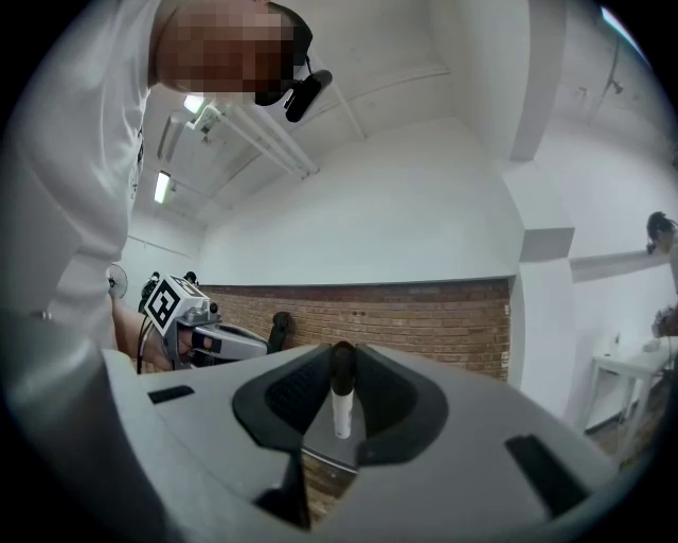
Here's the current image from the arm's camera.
How far away from the viewer does point (444,147) sit? Measure in cm. Answer: 105.5
How far away from the viewer does point (269,135) sit? Measure in cm. Answer: 133.4
How far away from the viewer does point (199,270) sit? Measure in cm. Answer: 327.6
How far away from the viewer does point (350,282) sit? Measure in cm. Answer: 120.0
How far away from the viewer does point (372,275) sit? Measure in cm. Answer: 113.0
How far away from the viewer does point (395,163) sit? Measure in cm. Answer: 126.0
Point (463,225) — depth? Measure in cm. Answer: 89.2
How far is point (199,270) located from point (269,135)? Measure in cm. Answer: 375.6
